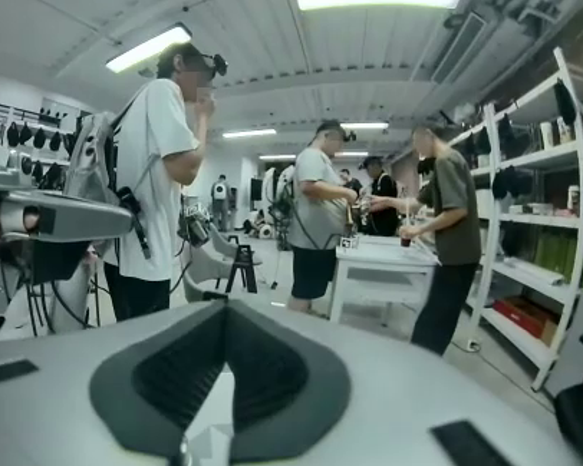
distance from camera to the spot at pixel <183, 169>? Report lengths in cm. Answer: 52
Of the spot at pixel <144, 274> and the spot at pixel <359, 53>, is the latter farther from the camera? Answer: yes
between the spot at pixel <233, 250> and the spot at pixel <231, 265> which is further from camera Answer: spot at pixel <233, 250>
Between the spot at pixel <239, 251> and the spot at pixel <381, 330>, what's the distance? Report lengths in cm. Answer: 148
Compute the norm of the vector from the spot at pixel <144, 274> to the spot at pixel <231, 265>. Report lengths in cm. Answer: 89
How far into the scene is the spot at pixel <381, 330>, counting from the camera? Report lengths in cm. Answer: 195
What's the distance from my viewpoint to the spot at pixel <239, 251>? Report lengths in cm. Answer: 194
